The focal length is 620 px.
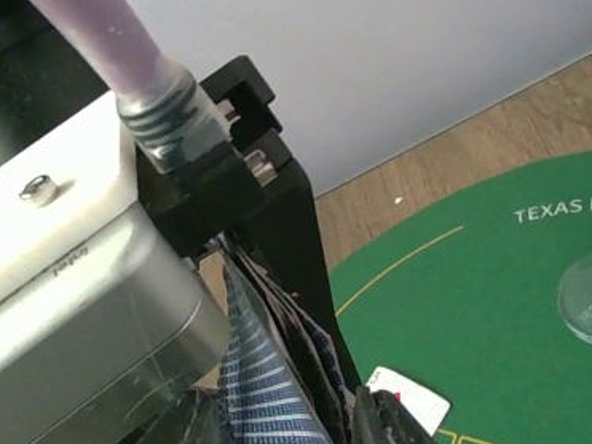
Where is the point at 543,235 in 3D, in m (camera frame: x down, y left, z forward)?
(0.009, -0.159, 0.406)

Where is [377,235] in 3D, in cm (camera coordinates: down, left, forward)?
(1.0, -6.4, 49.5)

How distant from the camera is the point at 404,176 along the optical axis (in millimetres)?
523

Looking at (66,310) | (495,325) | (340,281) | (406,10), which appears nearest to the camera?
(66,310)

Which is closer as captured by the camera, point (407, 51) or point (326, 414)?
point (326, 414)

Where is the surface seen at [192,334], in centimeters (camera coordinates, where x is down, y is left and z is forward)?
(1.6, 1.5, 8.7)

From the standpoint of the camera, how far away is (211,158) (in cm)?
9.1

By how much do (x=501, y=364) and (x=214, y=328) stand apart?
31.1 cm

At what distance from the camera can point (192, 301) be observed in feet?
0.285

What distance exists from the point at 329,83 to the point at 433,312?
255 mm

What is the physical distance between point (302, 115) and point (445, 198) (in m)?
0.183

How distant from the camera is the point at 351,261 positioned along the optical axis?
0.489m

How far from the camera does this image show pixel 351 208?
0.534 meters

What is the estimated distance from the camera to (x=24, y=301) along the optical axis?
8.2cm

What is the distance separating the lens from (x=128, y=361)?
0.085 metres

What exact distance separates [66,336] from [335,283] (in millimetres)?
407

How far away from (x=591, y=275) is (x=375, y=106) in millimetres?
289

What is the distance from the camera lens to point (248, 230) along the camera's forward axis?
0.149 m

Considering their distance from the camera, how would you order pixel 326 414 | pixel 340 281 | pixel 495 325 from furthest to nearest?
1. pixel 340 281
2. pixel 495 325
3. pixel 326 414

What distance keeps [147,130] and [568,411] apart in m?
0.309

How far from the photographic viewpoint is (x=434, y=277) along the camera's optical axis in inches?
17.05

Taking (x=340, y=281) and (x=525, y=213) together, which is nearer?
(x=525, y=213)
